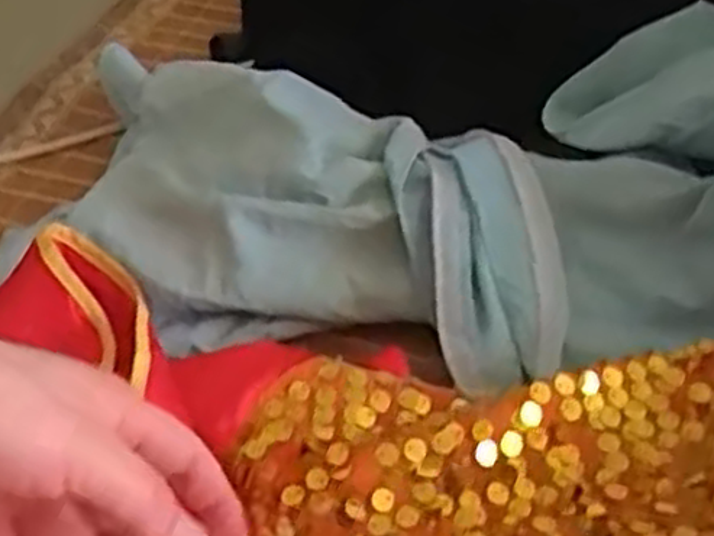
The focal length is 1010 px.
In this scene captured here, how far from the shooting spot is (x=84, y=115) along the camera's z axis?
25.81 inches

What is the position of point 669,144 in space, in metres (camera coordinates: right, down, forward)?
(0.148, -0.059, 0.478)

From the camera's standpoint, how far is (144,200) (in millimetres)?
528

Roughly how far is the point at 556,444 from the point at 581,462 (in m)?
0.011

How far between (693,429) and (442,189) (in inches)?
6.47

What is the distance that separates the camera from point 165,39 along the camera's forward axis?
2.367 ft

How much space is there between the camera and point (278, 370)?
418mm

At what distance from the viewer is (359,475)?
376mm

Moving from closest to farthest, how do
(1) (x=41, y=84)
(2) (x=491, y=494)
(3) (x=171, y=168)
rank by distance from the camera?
(2) (x=491, y=494)
(3) (x=171, y=168)
(1) (x=41, y=84)

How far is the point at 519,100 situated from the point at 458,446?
423mm

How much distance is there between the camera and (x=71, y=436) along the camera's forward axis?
318 millimetres

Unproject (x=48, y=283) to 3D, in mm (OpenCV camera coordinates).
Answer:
(-140, 7, 459)

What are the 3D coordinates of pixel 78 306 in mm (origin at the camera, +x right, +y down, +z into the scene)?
(-126, 17, 459)

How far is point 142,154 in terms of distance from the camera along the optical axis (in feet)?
1.841

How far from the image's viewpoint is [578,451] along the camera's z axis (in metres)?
0.388

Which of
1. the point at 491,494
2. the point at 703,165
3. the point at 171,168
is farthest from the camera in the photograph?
the point at 171,168

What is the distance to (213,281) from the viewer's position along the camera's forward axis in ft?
1.596

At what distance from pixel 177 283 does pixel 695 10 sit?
0.967 ft

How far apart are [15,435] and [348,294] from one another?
0.204 meters

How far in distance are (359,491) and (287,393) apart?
55 millimetres

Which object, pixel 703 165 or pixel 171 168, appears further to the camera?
pixel 171 168

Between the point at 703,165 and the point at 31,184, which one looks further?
the point at 31,184

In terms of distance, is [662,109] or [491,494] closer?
[491,494]
